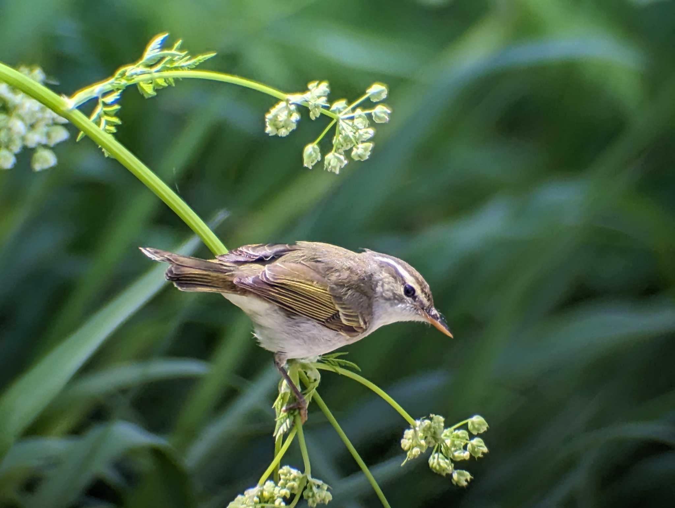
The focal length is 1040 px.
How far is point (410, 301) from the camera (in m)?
0.38
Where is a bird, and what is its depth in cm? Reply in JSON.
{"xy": [309, 295], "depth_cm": 36.5}
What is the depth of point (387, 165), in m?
0.54
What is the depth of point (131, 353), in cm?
50.3
